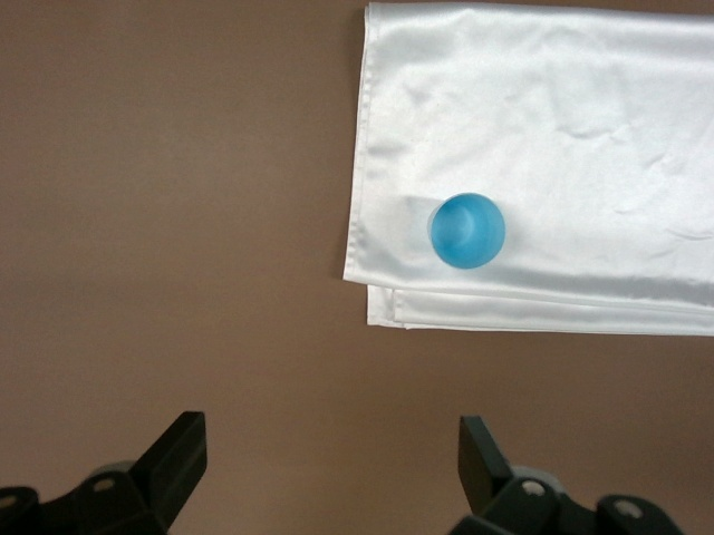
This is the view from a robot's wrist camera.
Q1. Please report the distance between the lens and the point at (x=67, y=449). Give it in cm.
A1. 55.7 centimeters.

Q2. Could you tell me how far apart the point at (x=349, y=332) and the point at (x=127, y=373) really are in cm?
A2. 28.5 centimeters.

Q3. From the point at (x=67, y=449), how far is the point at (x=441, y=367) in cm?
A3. 49.4 centimeters.

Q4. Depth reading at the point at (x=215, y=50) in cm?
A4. 47.7 centimeters.

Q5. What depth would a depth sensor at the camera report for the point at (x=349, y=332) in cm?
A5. 52.9 centimeters.

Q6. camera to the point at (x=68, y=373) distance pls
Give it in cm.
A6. 54.0 centimeters.

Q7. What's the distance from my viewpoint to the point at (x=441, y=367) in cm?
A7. 53.6 centimeters.

